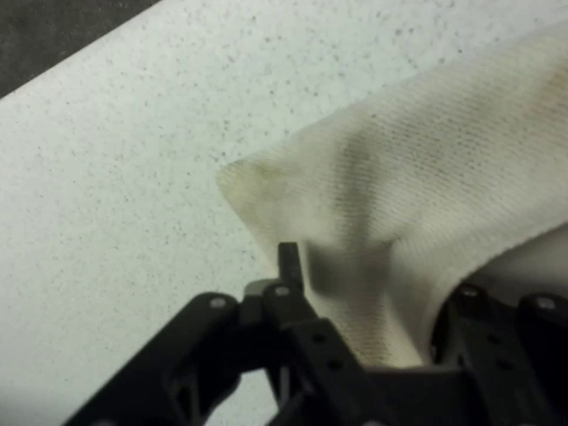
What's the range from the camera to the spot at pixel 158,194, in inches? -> about 9.0 inches
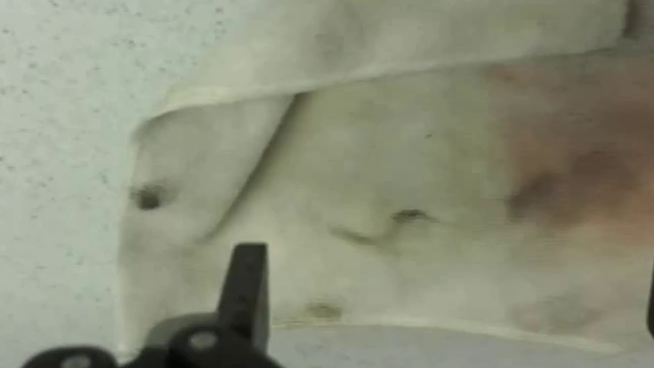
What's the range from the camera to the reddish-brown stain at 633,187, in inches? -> about 11.0 inches
